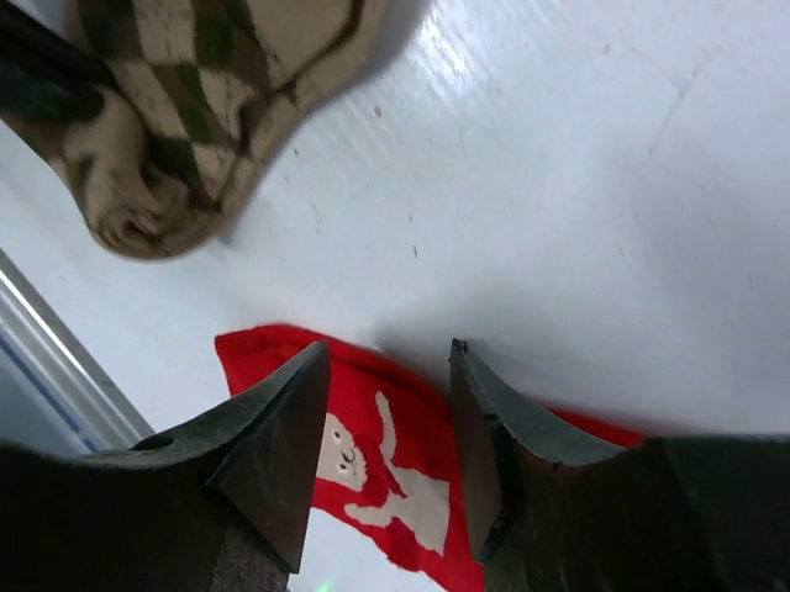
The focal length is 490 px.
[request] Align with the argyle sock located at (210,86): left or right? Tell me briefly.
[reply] Left, no doubt.
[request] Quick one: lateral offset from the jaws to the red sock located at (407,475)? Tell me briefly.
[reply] Best guess: 0.6 centimeters to the right.
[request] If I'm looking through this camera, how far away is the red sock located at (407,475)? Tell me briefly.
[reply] 16.0 centimeters or so.
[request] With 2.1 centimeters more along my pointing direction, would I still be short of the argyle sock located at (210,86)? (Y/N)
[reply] Y
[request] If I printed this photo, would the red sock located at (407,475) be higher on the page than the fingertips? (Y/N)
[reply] N.
